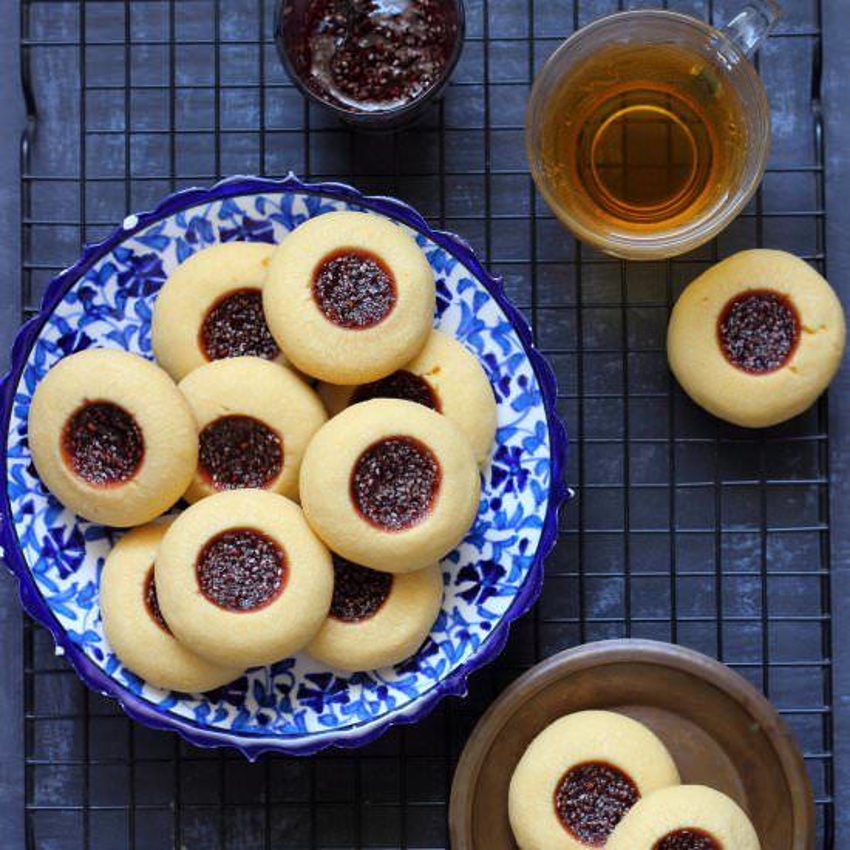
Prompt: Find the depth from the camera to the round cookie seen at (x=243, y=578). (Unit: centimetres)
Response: It's about 63.1 centimeters away.

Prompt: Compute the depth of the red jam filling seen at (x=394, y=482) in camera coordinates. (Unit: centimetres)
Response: It's about 63.2 centimeters away.

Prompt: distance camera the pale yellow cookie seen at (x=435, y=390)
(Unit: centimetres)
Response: 64.5 centimeters, roughly.

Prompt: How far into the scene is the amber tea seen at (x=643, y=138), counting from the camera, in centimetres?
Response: Depth: 67.6 centimeters.

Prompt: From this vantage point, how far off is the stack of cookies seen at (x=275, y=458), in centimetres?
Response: About 64.3 centimeters.

